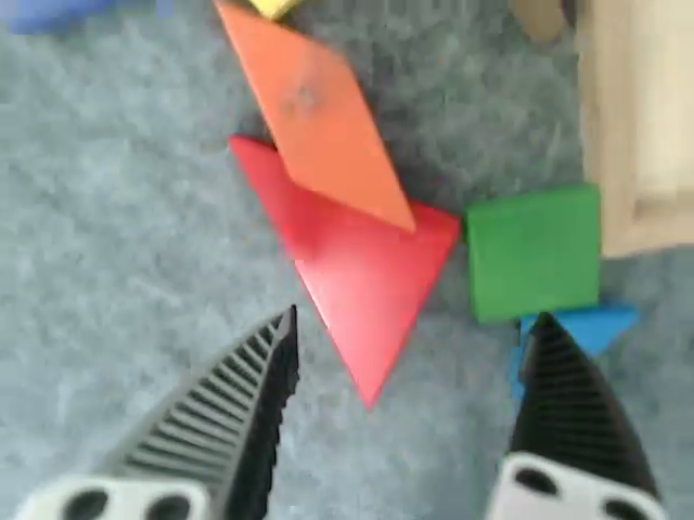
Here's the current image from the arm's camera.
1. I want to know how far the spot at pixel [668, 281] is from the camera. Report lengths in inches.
6.0
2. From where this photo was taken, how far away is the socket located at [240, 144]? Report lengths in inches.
no socket in this image
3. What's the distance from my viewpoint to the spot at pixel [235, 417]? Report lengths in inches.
3.5
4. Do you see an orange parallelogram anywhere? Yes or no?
yes
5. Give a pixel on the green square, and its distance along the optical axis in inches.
[532, 250], 5.5 inches
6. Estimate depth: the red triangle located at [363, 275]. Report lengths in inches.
5.5
